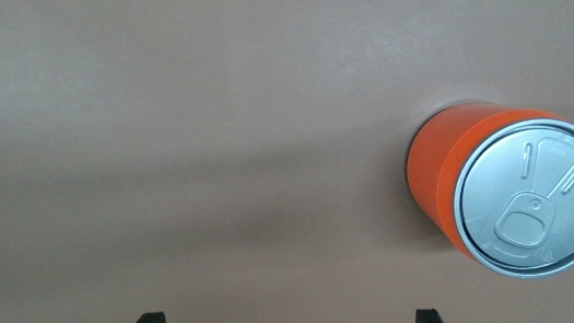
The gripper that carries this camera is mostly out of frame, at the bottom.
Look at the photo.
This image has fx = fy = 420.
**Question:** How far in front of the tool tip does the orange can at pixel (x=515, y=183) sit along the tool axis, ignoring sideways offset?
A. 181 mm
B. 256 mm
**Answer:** B.

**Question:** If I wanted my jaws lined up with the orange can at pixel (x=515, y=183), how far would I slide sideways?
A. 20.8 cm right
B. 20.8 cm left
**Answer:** A.

